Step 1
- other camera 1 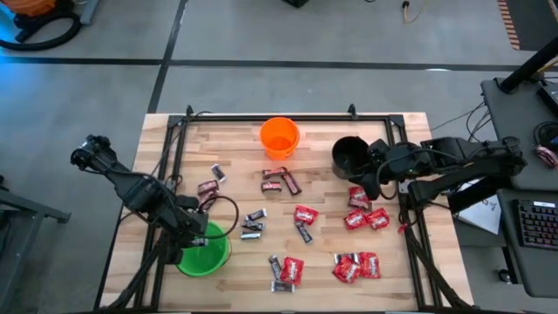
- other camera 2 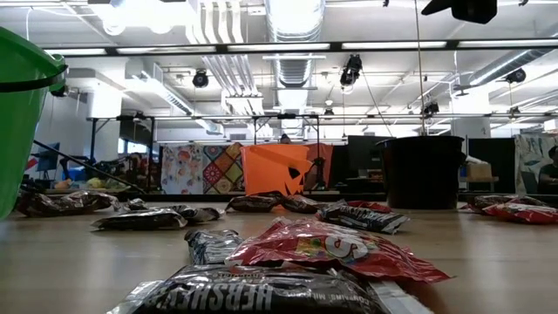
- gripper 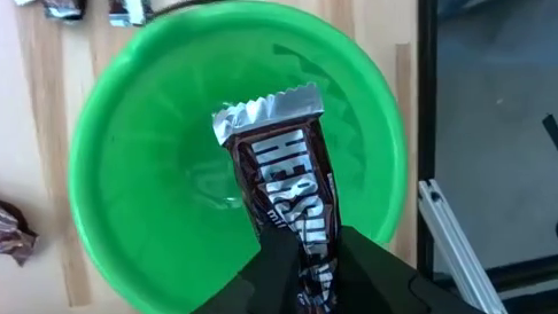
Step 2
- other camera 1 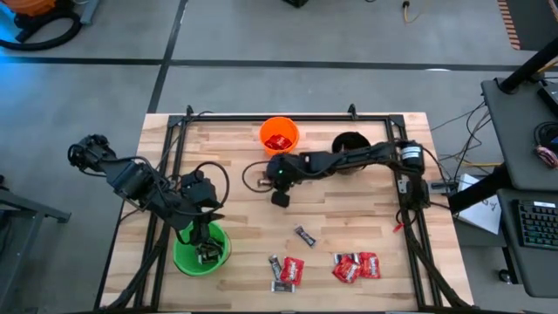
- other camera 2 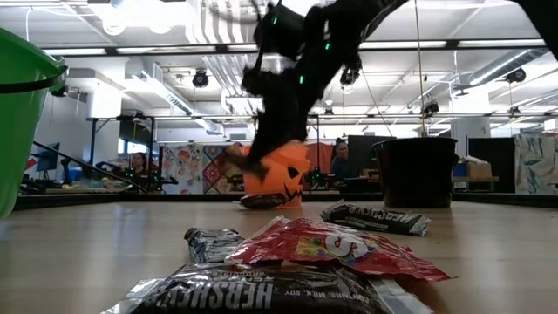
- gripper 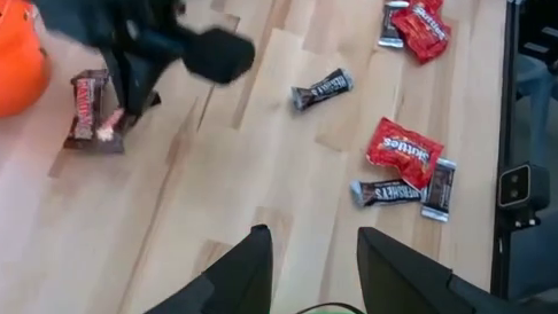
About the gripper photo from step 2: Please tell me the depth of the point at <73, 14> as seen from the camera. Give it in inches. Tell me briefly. Estimated at 9.8 in.
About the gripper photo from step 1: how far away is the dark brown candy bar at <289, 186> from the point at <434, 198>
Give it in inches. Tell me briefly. Roughly 11.9 in in a straight line.
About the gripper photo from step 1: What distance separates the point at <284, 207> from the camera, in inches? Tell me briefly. About 4.0 in.
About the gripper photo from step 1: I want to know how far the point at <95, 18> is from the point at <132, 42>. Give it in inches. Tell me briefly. Straight line: 5.8 in.
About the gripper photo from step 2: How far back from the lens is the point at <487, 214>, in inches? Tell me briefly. 17.0 in or so.
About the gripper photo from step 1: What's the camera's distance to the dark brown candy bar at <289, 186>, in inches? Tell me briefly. Looks like 4.0 in.
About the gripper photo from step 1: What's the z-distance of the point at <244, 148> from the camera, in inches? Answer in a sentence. That's 4.0 in.
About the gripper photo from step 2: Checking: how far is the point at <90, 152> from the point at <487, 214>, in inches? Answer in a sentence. My estimate is 18.0 in.
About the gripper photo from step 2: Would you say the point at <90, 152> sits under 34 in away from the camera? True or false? True.
